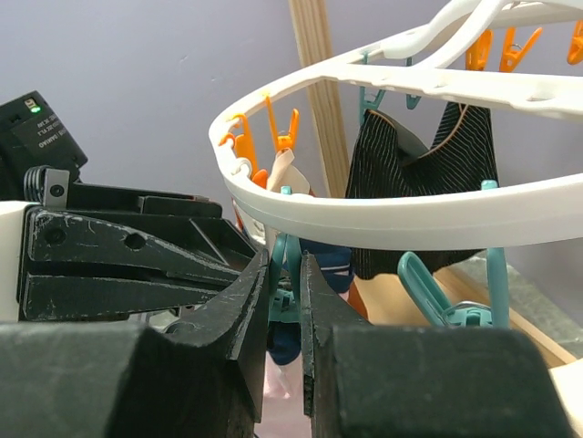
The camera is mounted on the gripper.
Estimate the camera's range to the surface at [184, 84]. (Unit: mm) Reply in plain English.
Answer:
The surface at [184, 84] sits 572 mm from the camera.
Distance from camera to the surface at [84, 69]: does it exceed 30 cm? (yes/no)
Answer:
Yes
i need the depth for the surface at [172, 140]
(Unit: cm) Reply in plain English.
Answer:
In this image, the depth of the surface at [172, 140] is roughly 61.0 cm.
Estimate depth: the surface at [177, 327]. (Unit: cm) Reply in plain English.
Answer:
The distance from the camera to the surface at [177, 327] is 7.5 cm.
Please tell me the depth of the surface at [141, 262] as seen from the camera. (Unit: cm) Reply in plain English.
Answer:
The range from the camera to the surface at [141, 262] is 17.0 cm.
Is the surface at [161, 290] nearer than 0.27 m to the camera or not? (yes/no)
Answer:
Yes
